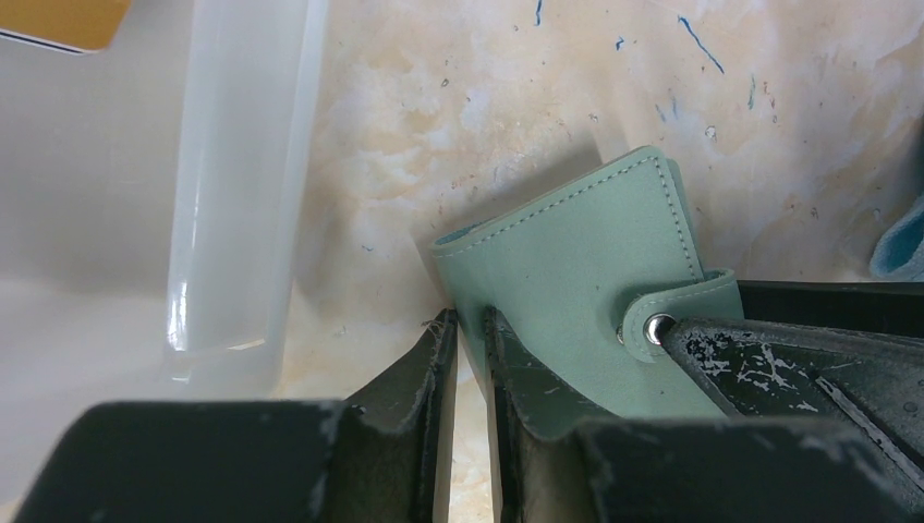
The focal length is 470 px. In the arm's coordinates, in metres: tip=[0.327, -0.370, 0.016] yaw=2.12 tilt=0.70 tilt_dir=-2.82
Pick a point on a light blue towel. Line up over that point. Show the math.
Light blue towel: pixel (896, 264)
Where the gripper would land: (469, 322)
Gap right in the image ≈ 0.164 m
Gap up in the image ≈ 0.013 m
Image right, in the arm's axes = (cos(yaw), sin(yaw)) = (cos(2.12), sin(2.12)) = (-0.522, 0.853)
Image up, in the arm's axes = (-sin(yaw), cos(yaw)) = (-0.853, -0.522)
Move = gap right · image right + gap up · image up = 0.164 · (-0.522, 0.853) + 0.013 · (-0.853, -0.522) = (-0.097, 0.133) m
Target = tip + move = (0.327, -0.370) + (-0.097, 0.133) = (0.230, -0.237) m
Distance to move = √((-0.097)² + 0.133²) = 0.165 m
Lined up to begin with (within 0.02 m)? 0.165 ≥ 0.02, so no
